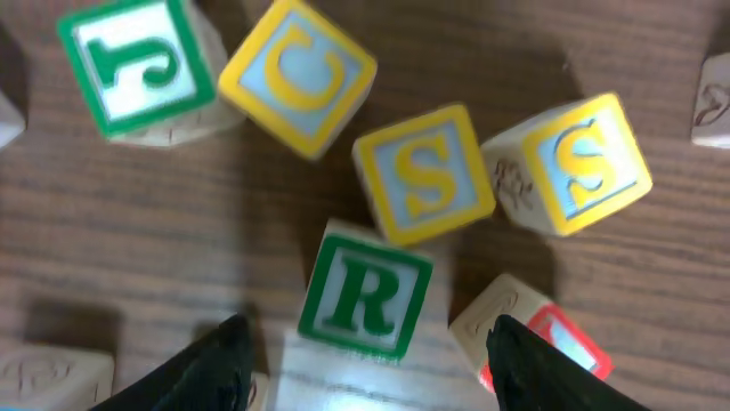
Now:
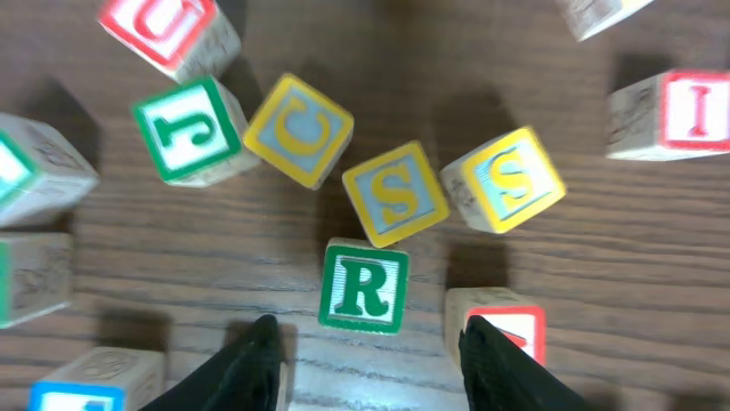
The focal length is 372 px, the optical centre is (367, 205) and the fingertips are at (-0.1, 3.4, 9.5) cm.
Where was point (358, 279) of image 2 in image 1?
[360, 284]
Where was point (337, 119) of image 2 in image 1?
[353, 62]
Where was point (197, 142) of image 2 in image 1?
[153, 81]
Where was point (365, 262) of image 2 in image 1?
[374, 262]
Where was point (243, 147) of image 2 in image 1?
[218, 94]
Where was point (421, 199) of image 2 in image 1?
[461, 183]
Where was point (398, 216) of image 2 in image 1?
[428, 205]
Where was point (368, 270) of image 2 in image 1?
[377, 273]
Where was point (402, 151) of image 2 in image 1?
[440, 115]
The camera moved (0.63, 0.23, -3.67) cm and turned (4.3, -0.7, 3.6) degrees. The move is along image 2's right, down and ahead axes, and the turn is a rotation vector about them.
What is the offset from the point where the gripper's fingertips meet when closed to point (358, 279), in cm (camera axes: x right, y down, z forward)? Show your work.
Match in image 1: (360, 284)
Lens distortion: small
Corrected for the turn = (360, 284) rotated by (-4.3, 0.7, -3.6) degrees = (370, 314)
Shift in y = 314 - 279 = 35 px
Pixels from centre = 314 - 205 = 109 px
Depth = (focal length × move down - pixels from centre × move ahead) / shift = (372 × 0.23 - 109 × (-3.67)) / 35 = (85.56 - (-400.03)) / 35 = 485.59 / 35 = 13.9 cm
Right of the camera = (x - centre x) × depth / focal length = (358 - 367) × 13.9 / 372 = -0.3 cm
Down from the camera = (y - centre y) × depth / focal length = (279 - 205) × 13.9 / 372 = 2.8 cm
Offset = (right, down, depth) - fingertips = (-0.3, 2.8, 13.9) - (-0.1, 3.4, 9.5) = (-0.2, -0.6, 4.4) cm
Between the fingers? no
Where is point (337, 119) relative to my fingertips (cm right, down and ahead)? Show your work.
Match in image 1: (353, 62)
Lens distortion: small
Corrected for the turn = (353, 62) rotated by (-4.3, 0.7, -3.6) degrees = (350, 94)
Shift in y = 94 - 119 = -25 px
Pixels from centre = 94 - 205 = -111 px
Depth = (focal length × move down - pixels from centre × move ahead) / shift = (372 × 0.23 - (-111) × (-3.67)) / (-25) = (85.56 - 407.37) / (-25) = -321.81 / (-25) = 12.9 cm
Right of the camera = (x - centre x) × depth / focal length = (337 - 367) × 12.9 / 372 = -1.0 cm
Down from the camera = (y - centre y) × depth / focal length = (119 - 205) × 12.9 / 372 = -3.0 cm
Offset = (right, down, depth) - fingertips = (-1.0, -3.0, 12.9) - (-0.1, 3.4, 9.5) = (-0.9, -6.4, 3.4) cm
Between the fingers? no
